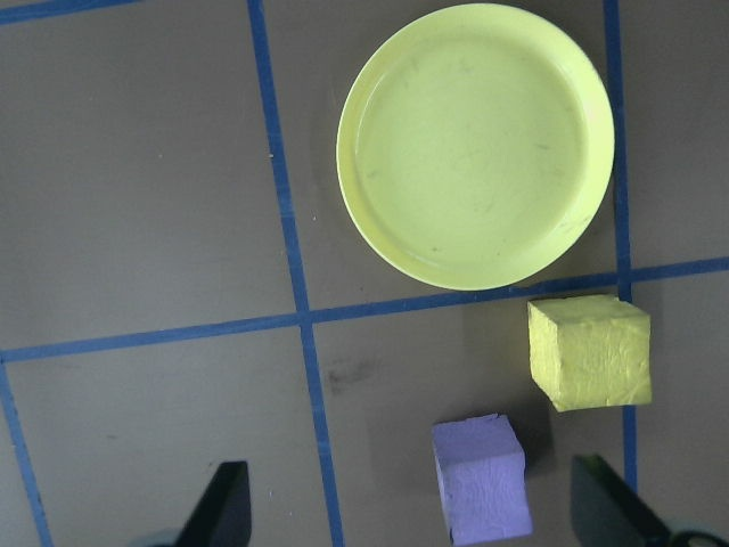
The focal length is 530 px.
**Estimate depth: the purple block.**
The depth is 35.4 cm.

**Can the camera see the yellow block right now? Write 1 for yes and 0 for no.**
1

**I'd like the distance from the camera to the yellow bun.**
This image doesn't seem to have a yellow bun in it.

**Say the depth of the point at (x=173, y=135).**
Somewhere near 37.1 cm.

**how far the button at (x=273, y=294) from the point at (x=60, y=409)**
I can't see the button here.

**Give me the direct distance from the point at (x=669, y=152) to the point at (x=275, y=383).**
Roughly 33.1 cm in a straight line.

**For this image, determine the depth of the yellow plate at (x=475, y=141).**
The depth is 36.6 cm.

